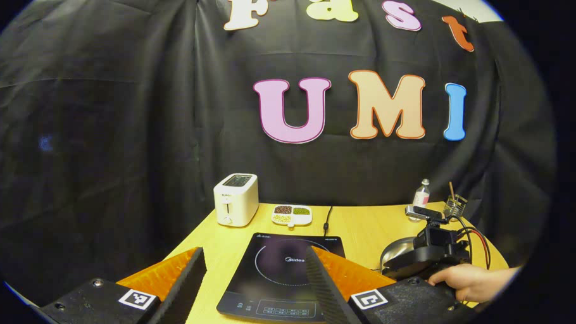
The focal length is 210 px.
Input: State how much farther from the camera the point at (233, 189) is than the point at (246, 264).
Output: 24.1 centimetres
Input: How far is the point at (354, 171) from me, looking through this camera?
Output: 80.9 centimetres
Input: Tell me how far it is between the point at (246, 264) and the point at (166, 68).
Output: 85.9 centimetres
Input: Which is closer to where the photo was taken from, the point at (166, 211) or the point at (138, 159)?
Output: the point at (138, 159)
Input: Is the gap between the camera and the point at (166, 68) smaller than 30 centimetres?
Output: no
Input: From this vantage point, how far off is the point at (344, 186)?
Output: 83.1 centimetres
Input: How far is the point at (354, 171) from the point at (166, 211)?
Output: 81.5 centimetres
